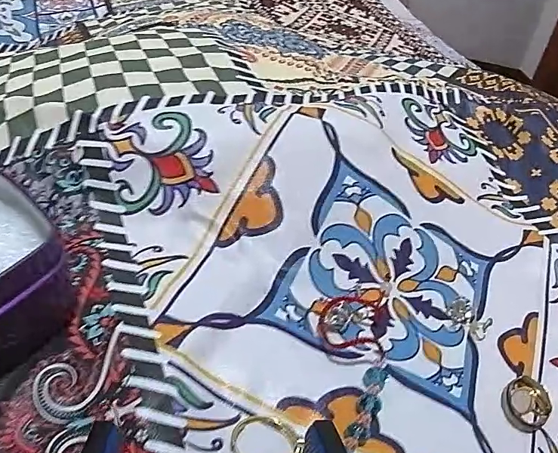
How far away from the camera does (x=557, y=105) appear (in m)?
0.286

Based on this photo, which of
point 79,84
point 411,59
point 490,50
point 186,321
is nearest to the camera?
point 186,321

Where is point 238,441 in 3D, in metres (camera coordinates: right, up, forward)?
(-0.011, -0.061, 0.123)

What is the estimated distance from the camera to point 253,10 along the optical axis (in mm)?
550

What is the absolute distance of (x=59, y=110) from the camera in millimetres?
186

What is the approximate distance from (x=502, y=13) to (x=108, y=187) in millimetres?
2233

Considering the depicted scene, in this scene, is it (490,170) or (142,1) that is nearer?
(490,170)

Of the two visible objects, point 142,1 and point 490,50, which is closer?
point 142,1

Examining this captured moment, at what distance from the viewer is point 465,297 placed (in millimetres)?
187

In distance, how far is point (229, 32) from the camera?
285mm

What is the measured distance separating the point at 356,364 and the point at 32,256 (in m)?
0.109

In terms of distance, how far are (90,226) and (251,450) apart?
0.106 meters

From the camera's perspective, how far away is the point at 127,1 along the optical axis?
48.3 centimetres

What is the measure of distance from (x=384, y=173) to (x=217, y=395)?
12.6 cm

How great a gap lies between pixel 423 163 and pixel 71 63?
18.6cm

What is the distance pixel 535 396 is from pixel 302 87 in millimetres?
181

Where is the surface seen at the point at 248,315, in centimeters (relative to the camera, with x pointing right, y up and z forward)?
(-1.0, -3.0, 15.6)

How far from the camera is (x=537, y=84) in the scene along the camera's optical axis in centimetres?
195.8

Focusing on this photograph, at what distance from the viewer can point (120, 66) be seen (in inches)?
8.49

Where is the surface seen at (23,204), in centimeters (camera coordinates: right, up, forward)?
(-8.0, 1.0, 13.2)

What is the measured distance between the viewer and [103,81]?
0.203 metres

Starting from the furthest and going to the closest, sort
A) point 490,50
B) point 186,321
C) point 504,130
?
point 490,50 > point 504,130 > point 186,321

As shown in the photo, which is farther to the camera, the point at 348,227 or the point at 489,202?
the point at 489,202
